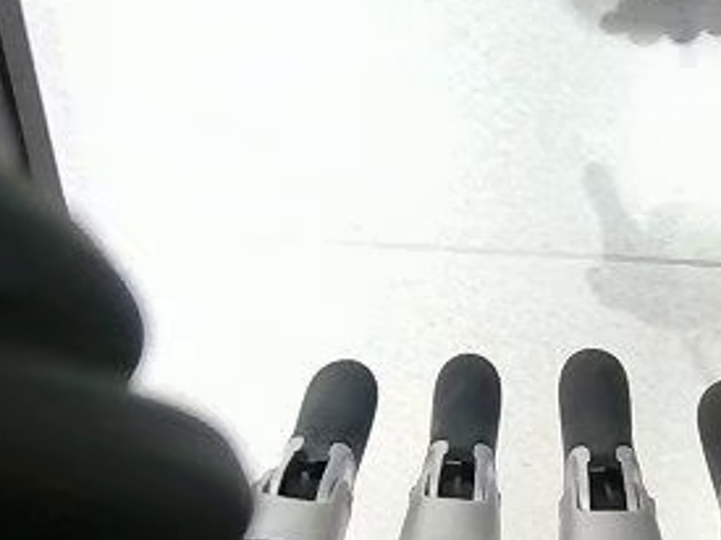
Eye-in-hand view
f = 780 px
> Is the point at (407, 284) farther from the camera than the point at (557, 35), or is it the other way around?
The point at (407, 284).
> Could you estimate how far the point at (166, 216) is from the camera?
72.6 cm.
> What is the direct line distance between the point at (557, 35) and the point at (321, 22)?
18.0 cm.
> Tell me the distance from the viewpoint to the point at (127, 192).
73.2 cm.
